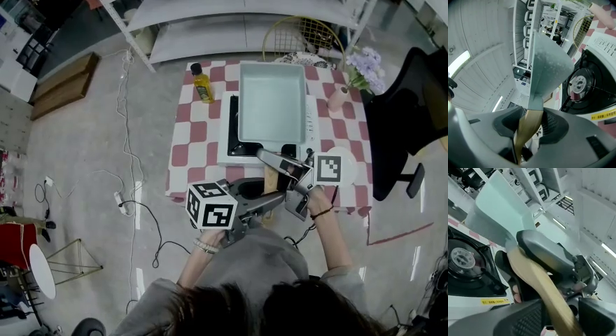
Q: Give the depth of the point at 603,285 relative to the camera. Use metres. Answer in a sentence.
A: The point at 603,285 is at a depth of 3.40 m.
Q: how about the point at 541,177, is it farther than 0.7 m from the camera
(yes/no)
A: yes
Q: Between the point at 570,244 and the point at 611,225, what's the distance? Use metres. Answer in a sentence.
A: The segment joining the point at 570,244 and the point at 611,225 has a length of 2.53 m.
